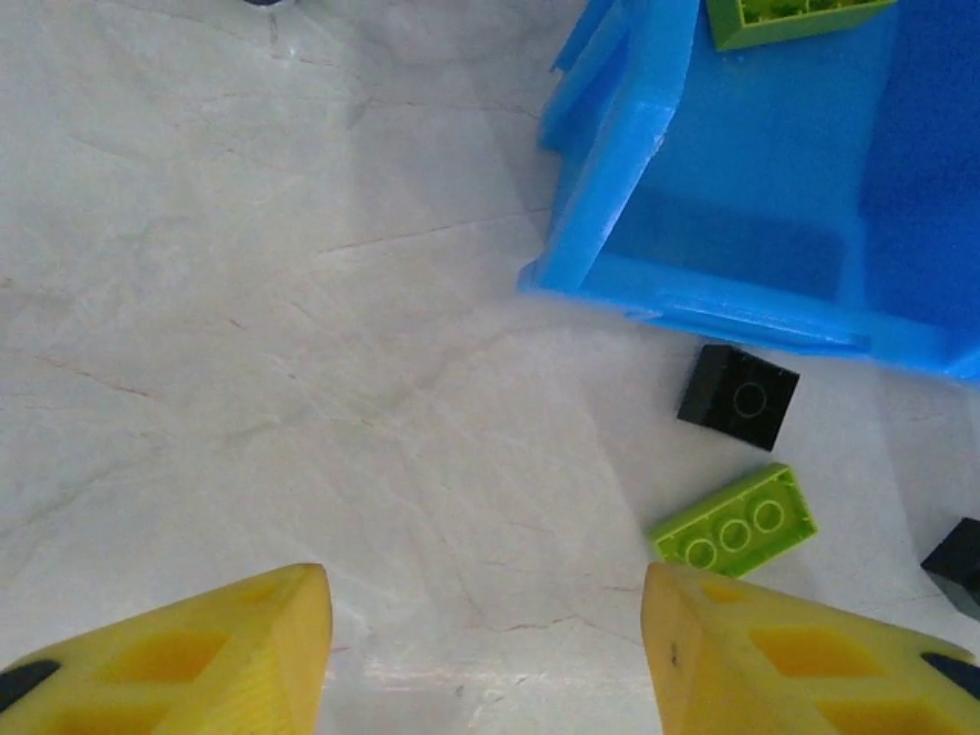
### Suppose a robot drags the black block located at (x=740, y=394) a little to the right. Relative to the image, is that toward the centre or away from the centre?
Away from the centre

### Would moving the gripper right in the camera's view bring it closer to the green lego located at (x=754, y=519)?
Yes

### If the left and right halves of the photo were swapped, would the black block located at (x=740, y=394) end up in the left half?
Yes

